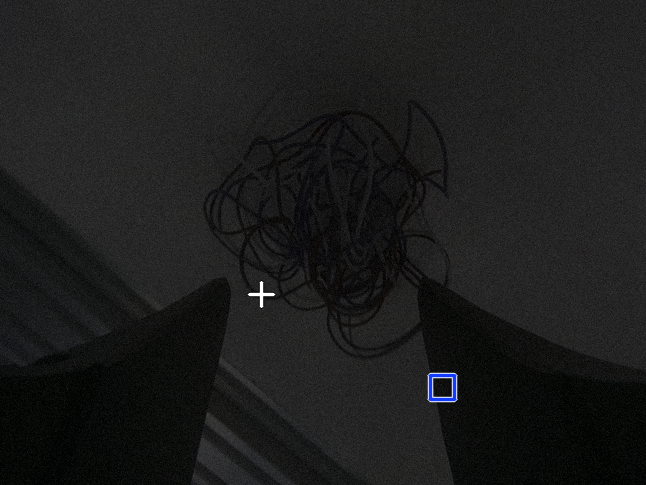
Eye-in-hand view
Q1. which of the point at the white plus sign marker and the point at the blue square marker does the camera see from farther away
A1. The point at the white plus sign marker.

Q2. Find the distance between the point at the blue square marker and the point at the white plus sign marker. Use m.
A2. 0.151 meters.

